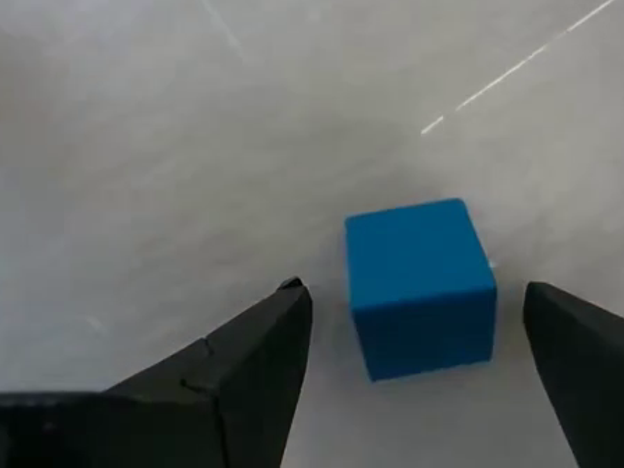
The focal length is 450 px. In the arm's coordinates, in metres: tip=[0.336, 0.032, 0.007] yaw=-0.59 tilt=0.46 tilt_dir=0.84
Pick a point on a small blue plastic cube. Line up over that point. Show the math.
Small blue plastic cube: pixel (419, 287)
Going straight down, the gripper lands at: (421, 299)
Error right in the image ≈ -0.002 m
Error up in the image ≈ 0.003 m
Image right, in the arm's axes = (cos(yaw), sin(yaw)) = (cos(-0.59), sin(-0.59)) = (0.831, -0.556)
Image up, in the arm's axes = (-sin(yaw), cos(yaw)) = (0.556, 0.831)
Move = error right × image right + error up × image up = -0.002 × (0.831, -0.556) + 0.003 × (0.556, 0.831) = (0.000, 0.004) m
Goal = tip + move = (0.336, 0.032) + (0.000, 0.004) = (0.336, 0.036) m
Length of the move = √(0.000² + 0.004²) = 0.004 m
Lined up before moving (within 0.02 m)? 0.004 < 0.02, so yes
